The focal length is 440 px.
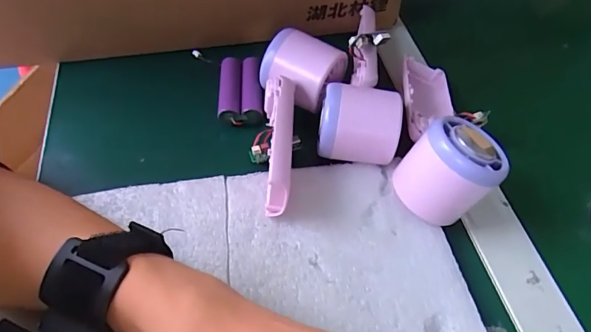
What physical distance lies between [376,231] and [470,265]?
0.065m

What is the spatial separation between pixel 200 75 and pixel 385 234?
21.7 centimetres

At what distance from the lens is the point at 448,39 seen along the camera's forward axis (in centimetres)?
135.7

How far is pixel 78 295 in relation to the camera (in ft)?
0.686

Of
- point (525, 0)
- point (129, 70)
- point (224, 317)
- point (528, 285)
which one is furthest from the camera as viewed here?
point (525, 0)

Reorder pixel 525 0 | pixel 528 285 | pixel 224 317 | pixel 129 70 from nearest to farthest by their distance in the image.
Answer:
pixel 224 317
pixel 528 285
pixel 129 70
pixel 525 0

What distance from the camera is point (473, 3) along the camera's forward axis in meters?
1.259

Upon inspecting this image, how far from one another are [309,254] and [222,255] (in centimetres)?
5.6

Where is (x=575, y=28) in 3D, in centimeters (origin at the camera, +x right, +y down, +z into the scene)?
(78.5, -38.7, 125.8)

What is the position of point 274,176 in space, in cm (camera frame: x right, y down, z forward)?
(-1.3, 0.6, 27.5)

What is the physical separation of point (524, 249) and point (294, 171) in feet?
0.548

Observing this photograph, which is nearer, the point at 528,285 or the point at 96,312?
the point at 96,312

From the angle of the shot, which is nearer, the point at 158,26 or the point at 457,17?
the point at 158,26

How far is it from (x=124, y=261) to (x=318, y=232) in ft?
0.427

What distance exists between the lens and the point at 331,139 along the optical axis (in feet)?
1.088

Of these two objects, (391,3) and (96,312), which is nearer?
(96,312)

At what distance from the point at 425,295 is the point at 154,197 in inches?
7.47

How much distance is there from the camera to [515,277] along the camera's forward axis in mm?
298

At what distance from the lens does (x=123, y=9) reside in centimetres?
37.9

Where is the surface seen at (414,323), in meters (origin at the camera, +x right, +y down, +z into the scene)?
(0.070, 0.093, 0.264)

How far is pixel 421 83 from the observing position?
1.323ft

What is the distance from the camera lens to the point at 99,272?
203mm

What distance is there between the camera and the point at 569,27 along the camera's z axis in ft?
4.135
